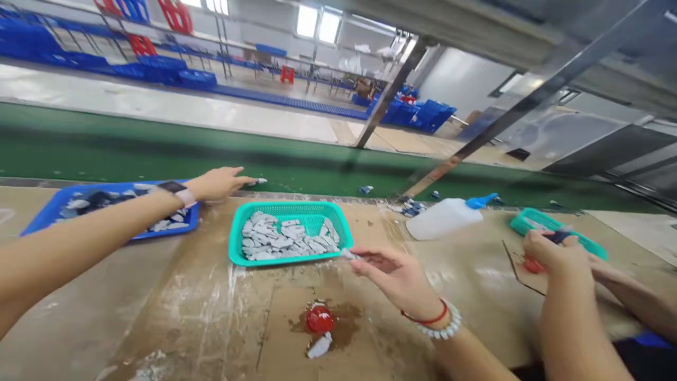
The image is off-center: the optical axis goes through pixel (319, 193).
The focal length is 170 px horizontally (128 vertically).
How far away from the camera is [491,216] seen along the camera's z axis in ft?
1.927

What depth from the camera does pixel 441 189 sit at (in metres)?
0.963

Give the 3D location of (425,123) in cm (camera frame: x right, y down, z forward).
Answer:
(230.4, -201.6, 367.0)

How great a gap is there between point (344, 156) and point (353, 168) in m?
0.081

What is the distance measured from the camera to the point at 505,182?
1.178 m

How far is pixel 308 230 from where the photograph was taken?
0.375 m

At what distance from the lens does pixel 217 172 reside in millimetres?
347

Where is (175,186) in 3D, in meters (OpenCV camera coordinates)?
(-0.222, -0.016, 0.261)

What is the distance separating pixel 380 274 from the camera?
20.8 cm

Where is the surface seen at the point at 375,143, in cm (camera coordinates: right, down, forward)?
(29.2, -35.2, 88.4)

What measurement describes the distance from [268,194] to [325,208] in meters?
0.155

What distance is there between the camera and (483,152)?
1.119m

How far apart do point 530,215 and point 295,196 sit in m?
0.817

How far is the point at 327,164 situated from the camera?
743mm

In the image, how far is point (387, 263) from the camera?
0.236m
